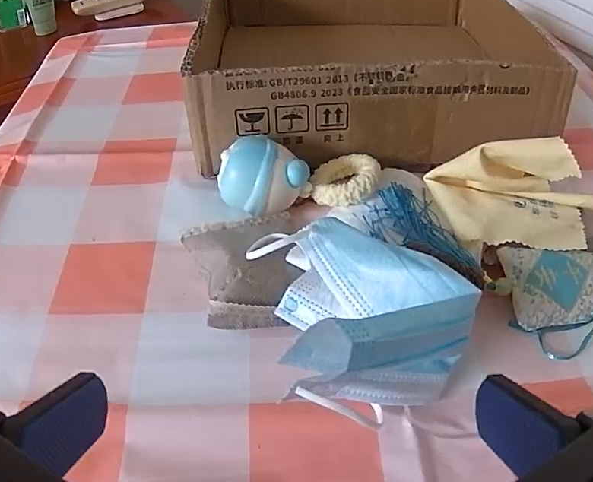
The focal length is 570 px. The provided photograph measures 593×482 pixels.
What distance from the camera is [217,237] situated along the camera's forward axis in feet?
0.977

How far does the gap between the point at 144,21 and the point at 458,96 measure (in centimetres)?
54.9

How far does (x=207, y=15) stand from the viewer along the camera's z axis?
400 mm

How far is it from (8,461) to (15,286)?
9.77 inches

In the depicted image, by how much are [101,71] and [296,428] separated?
1.284ft

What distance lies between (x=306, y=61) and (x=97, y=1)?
1.429ft

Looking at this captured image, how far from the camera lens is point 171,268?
1.001 feet

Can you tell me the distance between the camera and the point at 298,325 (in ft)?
0.850

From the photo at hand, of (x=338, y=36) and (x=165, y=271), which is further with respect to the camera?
(x=338, y=36)

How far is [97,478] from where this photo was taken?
21.2 cm

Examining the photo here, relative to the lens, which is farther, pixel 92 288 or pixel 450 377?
pixel 92 288

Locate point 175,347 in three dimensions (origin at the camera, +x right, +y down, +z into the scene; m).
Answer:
(-0.058, 0.051, 0.266)

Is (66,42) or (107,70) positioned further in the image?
(66,42)

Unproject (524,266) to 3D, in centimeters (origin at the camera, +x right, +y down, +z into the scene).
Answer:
(11.9, 1.3, 27.8)

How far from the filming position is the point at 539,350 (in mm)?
260

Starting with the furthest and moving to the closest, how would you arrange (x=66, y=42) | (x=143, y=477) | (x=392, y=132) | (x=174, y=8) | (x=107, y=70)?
1. (x=174, y=8)
2. (x=66, y=42)
3. (x=107, y=70)
4. (x=392, y=132)
5. (x=143, y=477)

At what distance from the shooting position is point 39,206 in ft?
1.122

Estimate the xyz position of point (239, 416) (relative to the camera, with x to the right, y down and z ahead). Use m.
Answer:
(-0.025, 0.076, 0.237)

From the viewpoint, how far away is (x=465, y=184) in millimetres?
334

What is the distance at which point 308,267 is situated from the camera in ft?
0.913

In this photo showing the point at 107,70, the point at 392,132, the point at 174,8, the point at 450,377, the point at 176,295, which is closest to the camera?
the point at 450,377

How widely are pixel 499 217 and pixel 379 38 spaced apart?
0.889 feet

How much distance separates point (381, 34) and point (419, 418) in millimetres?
390
